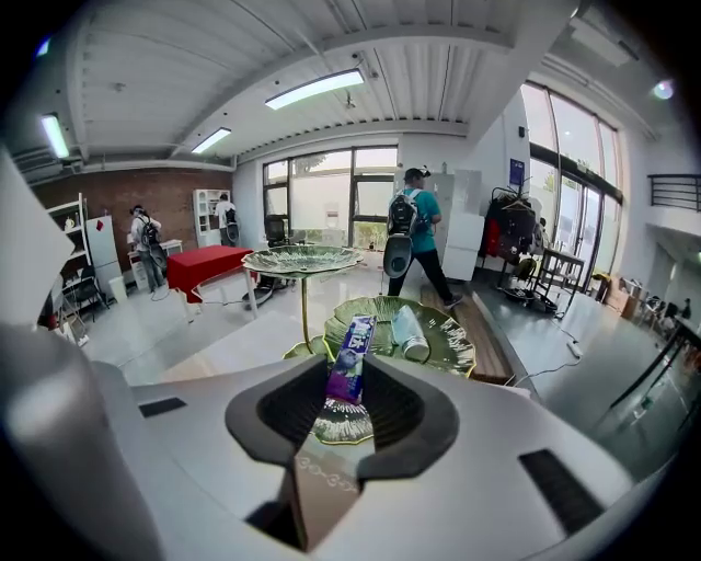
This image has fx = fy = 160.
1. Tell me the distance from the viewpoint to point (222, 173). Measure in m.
~3.646 meters
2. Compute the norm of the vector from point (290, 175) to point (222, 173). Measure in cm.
~219.2 centimeters
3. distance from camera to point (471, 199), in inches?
~79.4 inches
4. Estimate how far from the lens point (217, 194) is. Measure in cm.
~357.5 centimeters
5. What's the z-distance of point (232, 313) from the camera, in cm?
~174.8 centimeters
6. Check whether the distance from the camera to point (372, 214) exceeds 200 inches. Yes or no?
No
